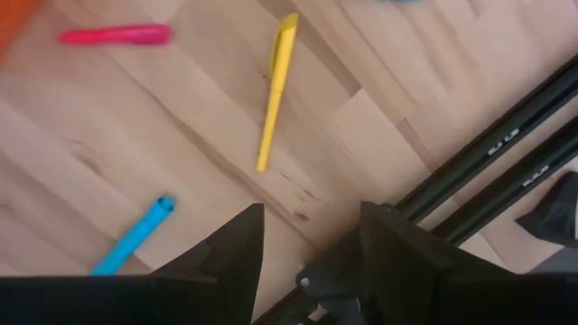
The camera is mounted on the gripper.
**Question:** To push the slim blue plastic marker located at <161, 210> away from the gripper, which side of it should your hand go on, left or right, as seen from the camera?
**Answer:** Right.

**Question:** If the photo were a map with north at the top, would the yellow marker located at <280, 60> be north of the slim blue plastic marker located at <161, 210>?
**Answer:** Yes.

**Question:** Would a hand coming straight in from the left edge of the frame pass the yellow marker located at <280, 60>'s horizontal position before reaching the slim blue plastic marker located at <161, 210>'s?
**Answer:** No.

